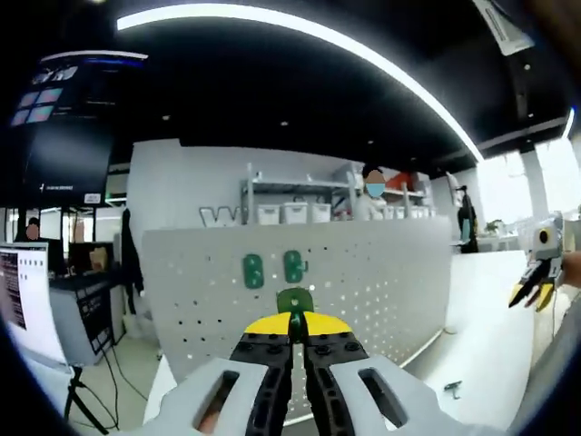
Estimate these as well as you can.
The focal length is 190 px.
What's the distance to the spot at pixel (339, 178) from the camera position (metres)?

3.2

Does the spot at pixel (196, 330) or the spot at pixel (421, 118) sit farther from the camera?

spot at pixel (421, 118)

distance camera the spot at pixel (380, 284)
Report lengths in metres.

0.3

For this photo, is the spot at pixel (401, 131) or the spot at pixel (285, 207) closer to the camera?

spot at pixel (285, 207)

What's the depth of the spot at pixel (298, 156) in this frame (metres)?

3.2

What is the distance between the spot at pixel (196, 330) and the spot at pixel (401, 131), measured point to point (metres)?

3.7

